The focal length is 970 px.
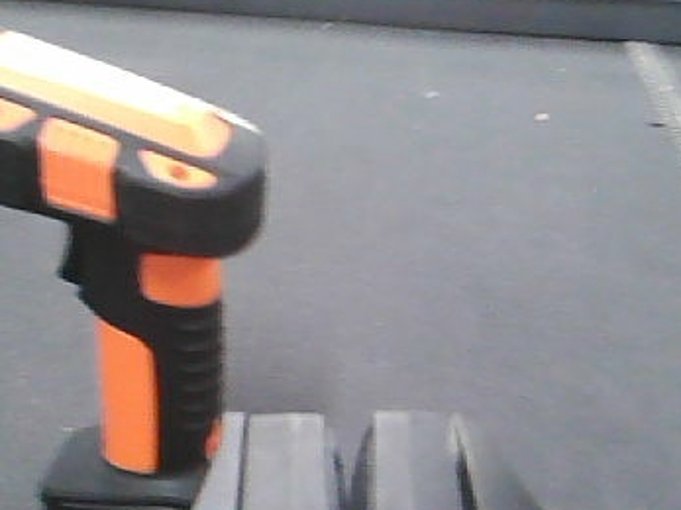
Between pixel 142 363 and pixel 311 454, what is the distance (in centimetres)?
24.2

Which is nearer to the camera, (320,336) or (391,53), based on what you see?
(320,336)

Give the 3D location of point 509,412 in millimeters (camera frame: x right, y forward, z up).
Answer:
(76, 442, -71)

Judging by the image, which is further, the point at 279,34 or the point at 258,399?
the point at 279,34

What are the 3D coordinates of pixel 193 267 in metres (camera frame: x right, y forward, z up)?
(-0.048, 0.317, -0.004)

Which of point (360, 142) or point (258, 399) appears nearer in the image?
point (258, 399)

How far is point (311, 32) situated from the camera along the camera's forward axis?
917mm

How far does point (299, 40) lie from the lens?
0.899 meters

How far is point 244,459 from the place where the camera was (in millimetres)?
103

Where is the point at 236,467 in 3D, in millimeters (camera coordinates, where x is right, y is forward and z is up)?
(-11, 101, -22)

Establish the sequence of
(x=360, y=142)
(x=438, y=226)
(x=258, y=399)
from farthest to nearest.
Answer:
1. (x=360, y=142)
2. (x=438, y=226)
3. (x=258, y=399)

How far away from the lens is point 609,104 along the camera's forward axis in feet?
2.556

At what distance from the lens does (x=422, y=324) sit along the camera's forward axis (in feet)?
1.644

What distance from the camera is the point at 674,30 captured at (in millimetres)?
917

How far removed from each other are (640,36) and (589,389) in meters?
0.564

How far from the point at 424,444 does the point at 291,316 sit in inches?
15.71

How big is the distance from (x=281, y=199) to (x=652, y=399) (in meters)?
0.265

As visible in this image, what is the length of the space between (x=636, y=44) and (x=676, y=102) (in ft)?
0.508

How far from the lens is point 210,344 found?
0.339 meters

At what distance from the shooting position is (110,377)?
344 mm

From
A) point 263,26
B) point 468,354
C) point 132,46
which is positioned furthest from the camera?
point 263,26

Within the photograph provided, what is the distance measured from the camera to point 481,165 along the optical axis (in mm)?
673

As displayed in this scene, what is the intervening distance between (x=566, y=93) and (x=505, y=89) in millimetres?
50
